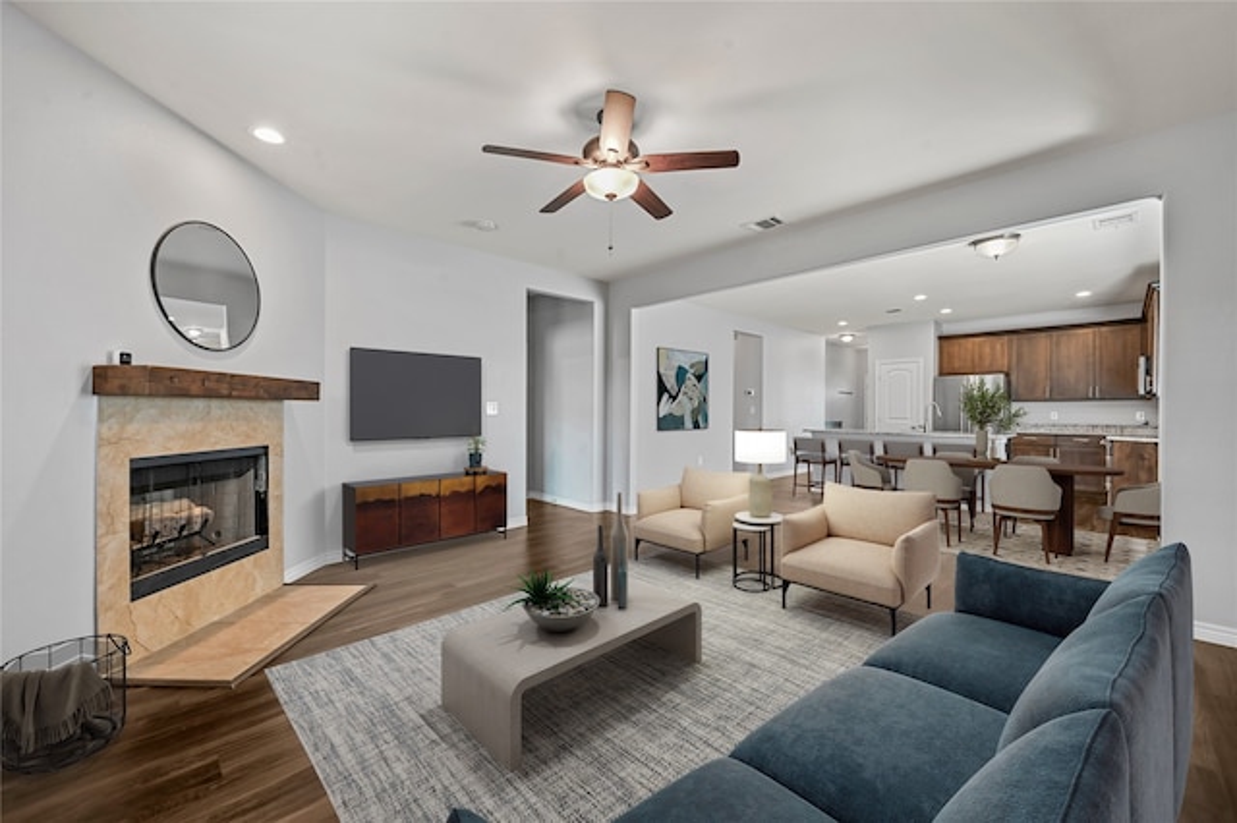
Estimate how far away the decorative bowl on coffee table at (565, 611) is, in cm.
217.4
